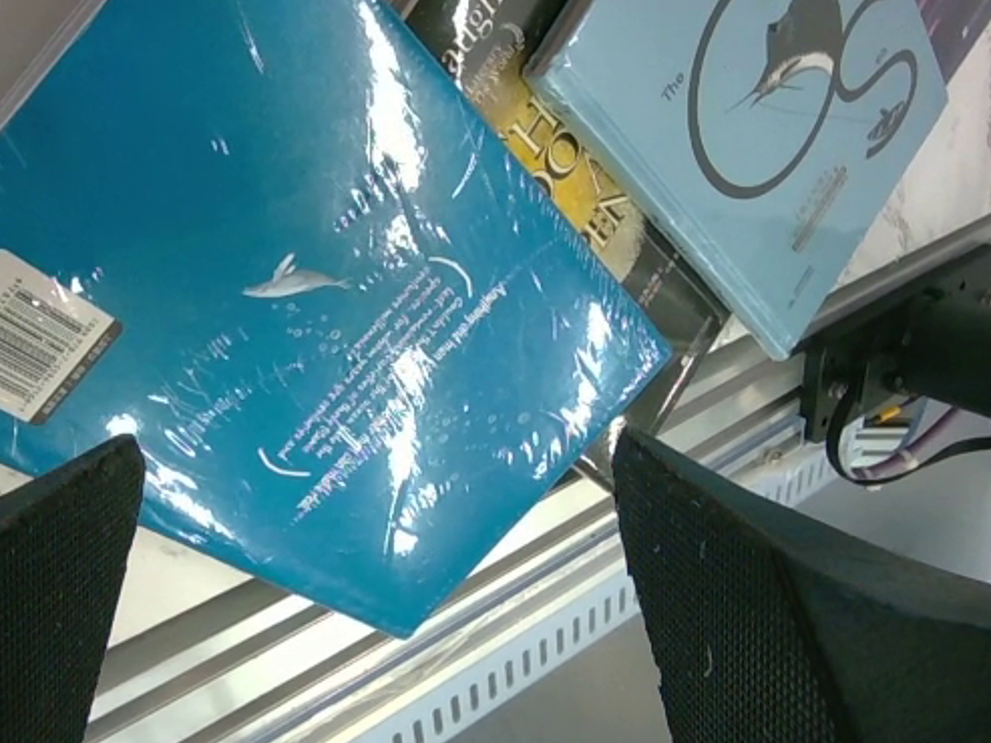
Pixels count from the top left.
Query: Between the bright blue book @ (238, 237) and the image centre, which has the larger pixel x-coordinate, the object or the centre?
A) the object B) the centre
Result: B) the centre
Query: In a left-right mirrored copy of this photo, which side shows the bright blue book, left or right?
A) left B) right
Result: B) right
